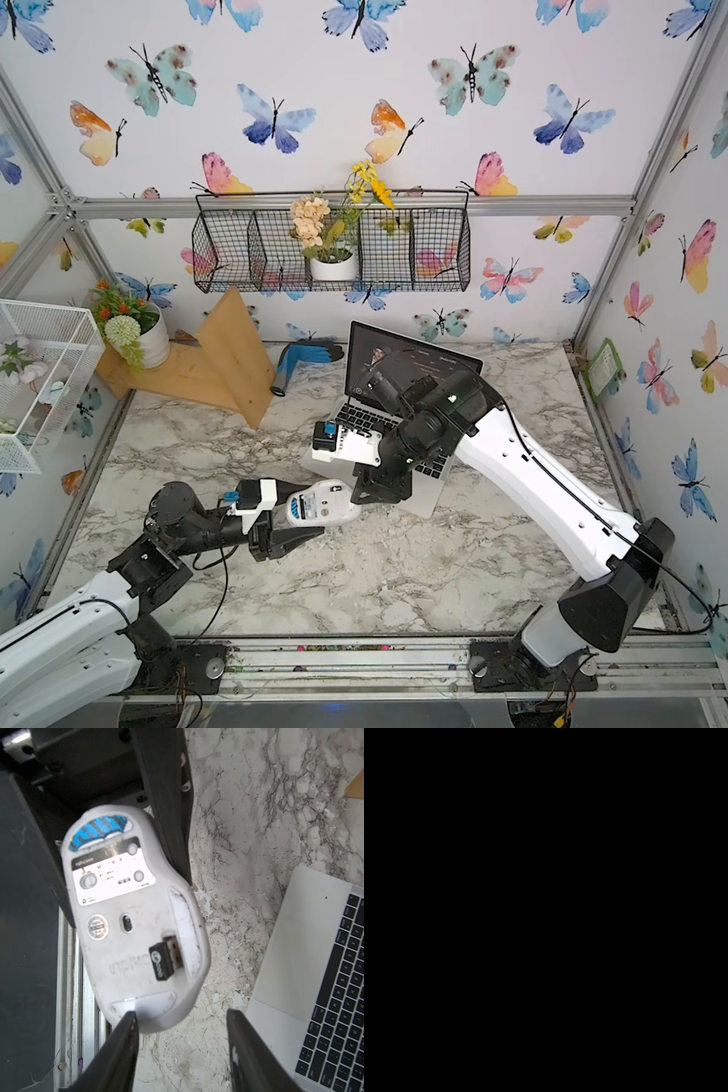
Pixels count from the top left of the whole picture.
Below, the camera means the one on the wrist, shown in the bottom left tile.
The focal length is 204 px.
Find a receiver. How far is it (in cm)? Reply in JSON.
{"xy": [166, 959], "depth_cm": 8.5}
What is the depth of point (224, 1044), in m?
0.327
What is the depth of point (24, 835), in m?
0.108
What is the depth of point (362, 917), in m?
0.327
